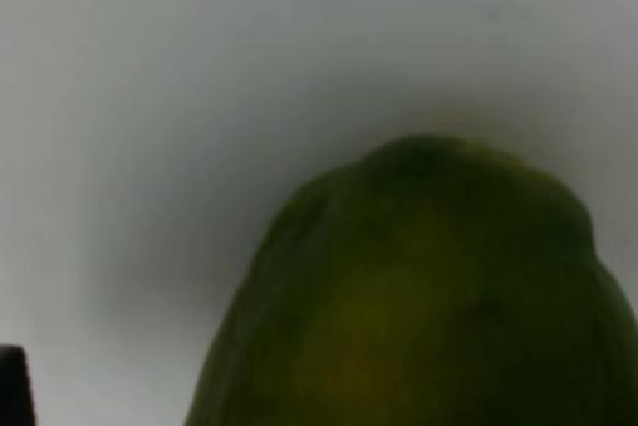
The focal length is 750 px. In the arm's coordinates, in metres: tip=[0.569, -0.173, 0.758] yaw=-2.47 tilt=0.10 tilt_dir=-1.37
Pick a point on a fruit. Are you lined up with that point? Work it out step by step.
Fruit: pixel (428, 324)
Going straight down, the gripper lands at: (321, 296)
Offset right in the image ≈ 0.010 m
Offset up in the image ≈ 0.020 m (measured in the arm's xy plane; from this camera angle, the point appears below the landing spot)
Image right, in the arm's axes = (cos(yaw), sin(yaw)) = (cos(-2.47), sin(-2.47)) = (-0.783, -0.622)
Image up, in the arm's axes = (-sin(yaw), cos(yaw)) = (0.622, -0.783)
Move = offset right × image right + offset up × image up = 0.010 × (-0.783, -0.622) + 0.020 × (0.622, -0.783) = (0.005, -0.022) m
Goal = tip + move = (0.569, -0.173) + (0.005, -0.022) = (0.574, -0.195) m
Length of the move = √(0.005² + (-0.022)²) = 0.023 m
Lined up (within 0.02 m)? 0.023 ≥ 0.02, so no
